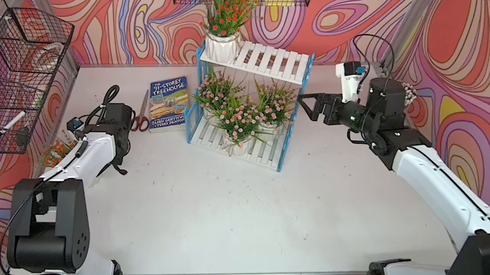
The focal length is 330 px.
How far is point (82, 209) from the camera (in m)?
0.476
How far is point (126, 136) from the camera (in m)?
0.716
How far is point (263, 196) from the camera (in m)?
0.909
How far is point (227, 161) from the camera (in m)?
0.967
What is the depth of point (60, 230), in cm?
44.6
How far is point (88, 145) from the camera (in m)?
0.592
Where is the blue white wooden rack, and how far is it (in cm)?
(245, 109), 88.2 cm
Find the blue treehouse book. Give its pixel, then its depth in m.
(169, 109), 1.067 m
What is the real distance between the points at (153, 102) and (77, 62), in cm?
38.4
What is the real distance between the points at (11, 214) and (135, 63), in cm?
86.2
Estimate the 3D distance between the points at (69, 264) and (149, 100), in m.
0.702
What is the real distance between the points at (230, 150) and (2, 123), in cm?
56.8
